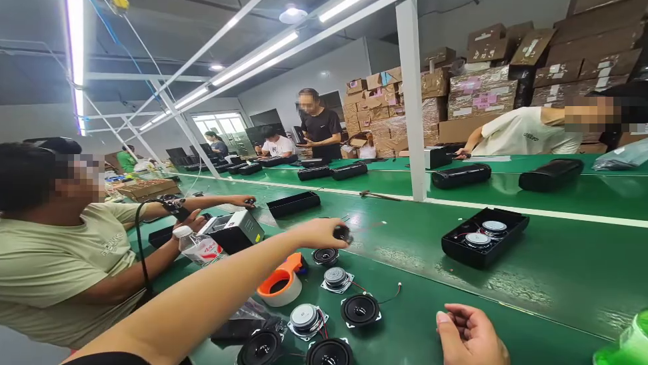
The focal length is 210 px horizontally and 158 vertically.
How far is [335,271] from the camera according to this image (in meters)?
0.46

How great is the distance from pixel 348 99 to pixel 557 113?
12.376 ft

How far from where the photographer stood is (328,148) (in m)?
2.02

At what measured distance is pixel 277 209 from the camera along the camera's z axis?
901 mm

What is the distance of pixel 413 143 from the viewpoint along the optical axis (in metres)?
0.68

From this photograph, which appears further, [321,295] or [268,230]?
[268,230]

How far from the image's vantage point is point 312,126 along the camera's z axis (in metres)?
2.04

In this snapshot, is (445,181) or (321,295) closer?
(321,295)

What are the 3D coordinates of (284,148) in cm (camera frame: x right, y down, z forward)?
(-54.8, -63.2, 305.1)

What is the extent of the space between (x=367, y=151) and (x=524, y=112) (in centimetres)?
338.0

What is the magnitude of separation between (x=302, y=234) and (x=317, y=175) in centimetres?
105.0

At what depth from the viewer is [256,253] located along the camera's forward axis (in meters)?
0.33

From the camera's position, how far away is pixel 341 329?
354 mm

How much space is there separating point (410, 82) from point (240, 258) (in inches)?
27.18

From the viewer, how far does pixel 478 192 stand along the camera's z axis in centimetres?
92.0

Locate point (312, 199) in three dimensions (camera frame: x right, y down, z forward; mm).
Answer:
(-48, 99, 930)

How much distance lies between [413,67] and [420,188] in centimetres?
49.2

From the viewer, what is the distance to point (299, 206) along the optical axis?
910mm

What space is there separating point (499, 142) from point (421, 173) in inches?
36.56

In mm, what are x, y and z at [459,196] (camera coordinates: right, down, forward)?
(644, 89, 924)
